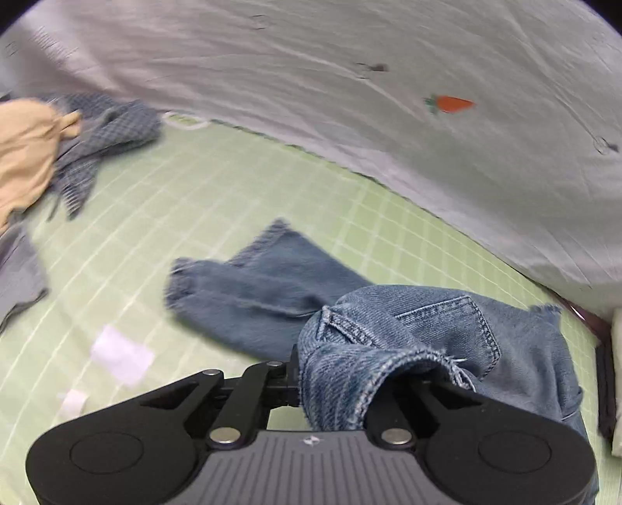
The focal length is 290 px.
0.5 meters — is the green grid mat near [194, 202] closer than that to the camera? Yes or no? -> yes
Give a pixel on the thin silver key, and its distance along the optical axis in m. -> no thin silver key in this image
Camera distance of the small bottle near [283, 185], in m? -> not in frame
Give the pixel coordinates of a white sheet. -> [350, 78]
